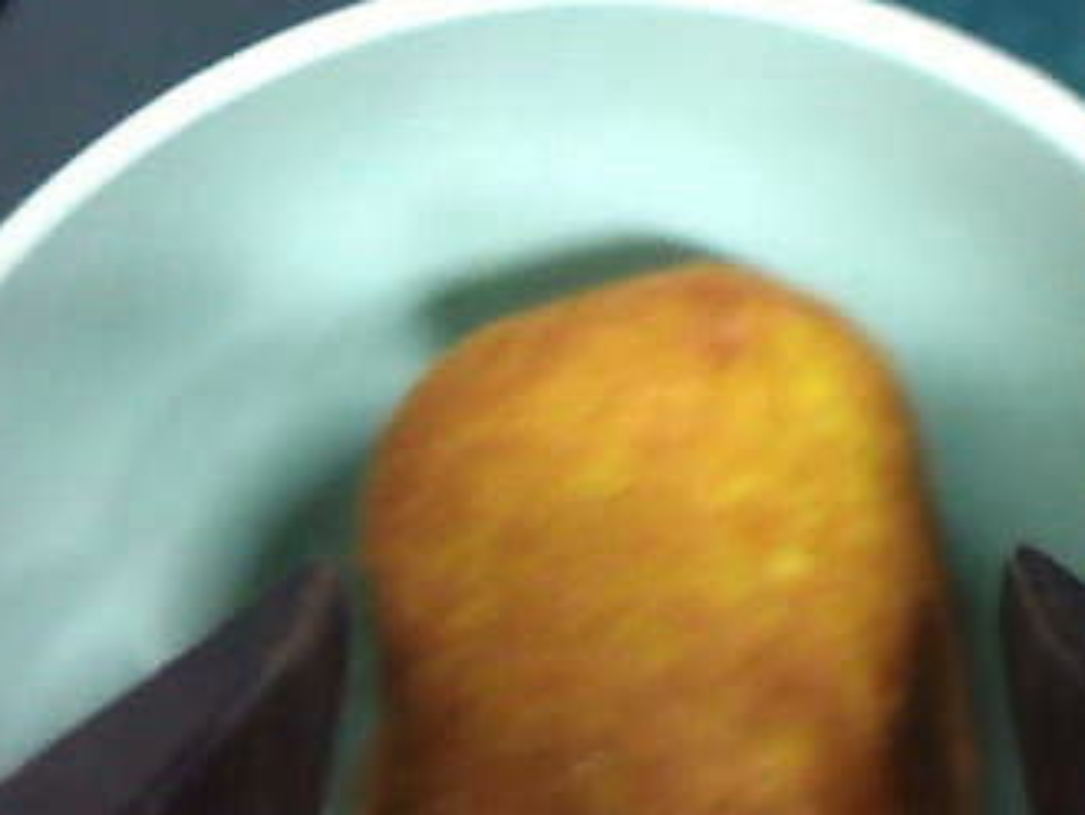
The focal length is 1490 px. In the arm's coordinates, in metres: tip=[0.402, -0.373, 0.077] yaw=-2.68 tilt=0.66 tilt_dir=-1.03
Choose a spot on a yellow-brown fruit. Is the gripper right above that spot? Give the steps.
Yellow-brown fruit: pixel (664, 651)
Going straight down, the gripper lands at: (693, 600)
Error right in the image ~ -0.002 m
Error up in the image ~ -0.004 m
Image right, in the arm's axes = (cos(yaw), sin(yaw)) = (cos(-2.68), sin(-2.68)) = (-0.895, -0.445)
Image up, in the arm's axes = (-sin(yaw), cos(yaw)) = (0.445, -0.895)
Move = error right * image right + error up * image up = -0.002 * (-0.895, -0.445) + (-0.004) * (0.445, -0.895) = (0.000, 0.004) m
Target = tip + move = (0.402, -0.373) + (0.000, 0.004) = (0.402, -0.369) m
Distance to move = sqrt(0.000**2 + 0.004**2) = 0.004 m
Lined up (within 0.02 m)? 0.004 < 0.02, so yes
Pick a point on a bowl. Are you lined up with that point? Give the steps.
Bowl: pixel (133, 404)
Going straight down, the gripper lands at: (693, 600)
Error right in the image ~ -0.051 m
Error up in the image ~ 0.019 m
Image right, in the arm's axes = (cos(yaw), sin(yaw)) = (cos(-2.68), sin(-2.68)) = (-0.895, -0.445)
Image up, in the arm's axes = (-sin(yaw), cos(yaw)) = (0.445, -0.895)
Move = error right * image right + error up * image up = -0.051 * (-0.895, -0.445) + 0.019 * (0.445, -0.895) = (0.054, 0.006) m
Target = tip + move = (0.402, -0.373) + (0.054, 0.006) = (0.456, -0.367) m
Distance to move = sqrt(0.054**2 + 0.006**2) = 0.054 m
Lined up (within 0.02 m)? 0.054 >= 0.02, so no
